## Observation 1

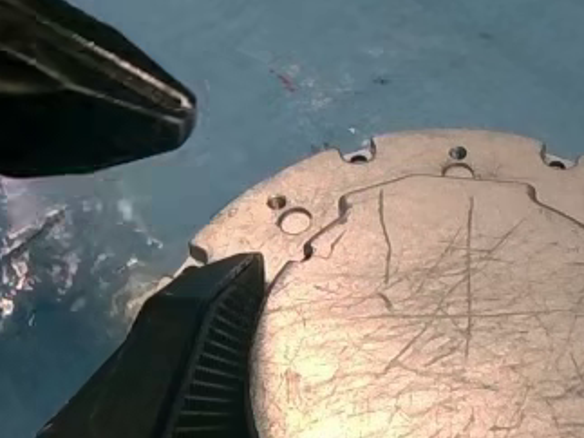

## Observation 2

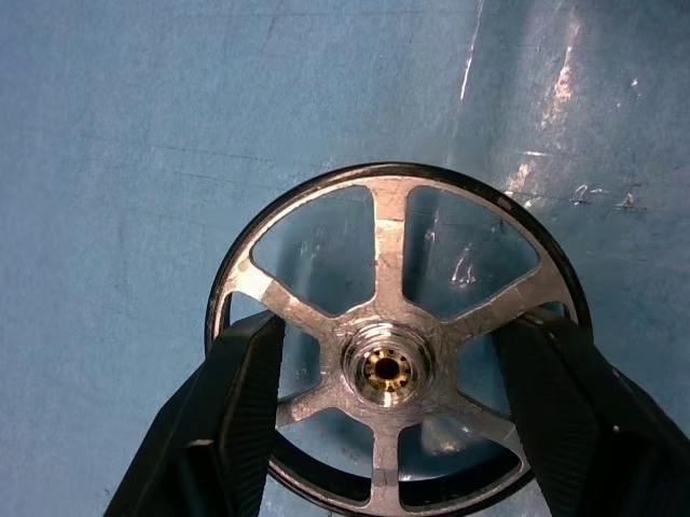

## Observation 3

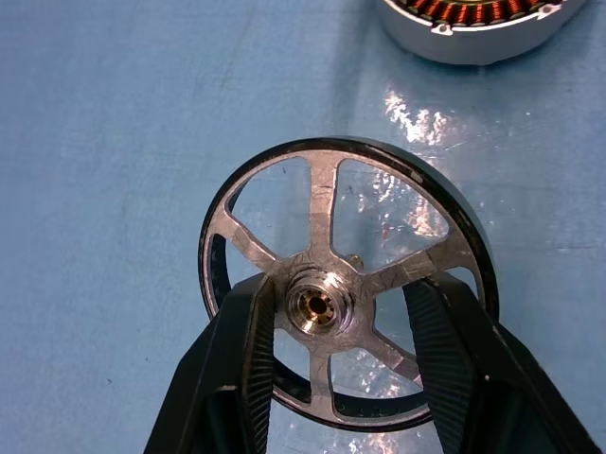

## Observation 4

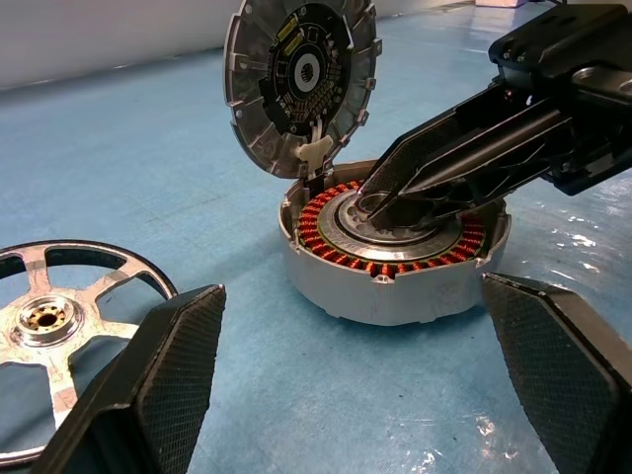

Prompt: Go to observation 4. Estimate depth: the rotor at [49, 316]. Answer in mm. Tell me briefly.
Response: 128 mm, roughly.

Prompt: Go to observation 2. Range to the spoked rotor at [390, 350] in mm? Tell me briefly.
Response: Maybe 91 mm.

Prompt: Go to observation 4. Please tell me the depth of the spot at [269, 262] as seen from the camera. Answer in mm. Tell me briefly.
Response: 208 mm or so.

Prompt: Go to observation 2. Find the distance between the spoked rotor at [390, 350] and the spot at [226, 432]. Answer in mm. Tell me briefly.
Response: approx 39 mm

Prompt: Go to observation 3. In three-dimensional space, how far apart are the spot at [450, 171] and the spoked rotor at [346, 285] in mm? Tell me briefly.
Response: Roughly 94 mm in a straight line.

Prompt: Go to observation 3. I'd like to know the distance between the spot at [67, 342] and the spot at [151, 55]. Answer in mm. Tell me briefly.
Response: It comes to 173 mm.

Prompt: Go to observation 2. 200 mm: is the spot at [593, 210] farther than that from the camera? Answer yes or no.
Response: no

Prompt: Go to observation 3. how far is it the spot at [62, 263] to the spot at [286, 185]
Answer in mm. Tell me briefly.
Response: Somewhere around 144 mm.

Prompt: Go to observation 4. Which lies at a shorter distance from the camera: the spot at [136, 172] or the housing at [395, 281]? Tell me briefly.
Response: The housing at [395, 281].

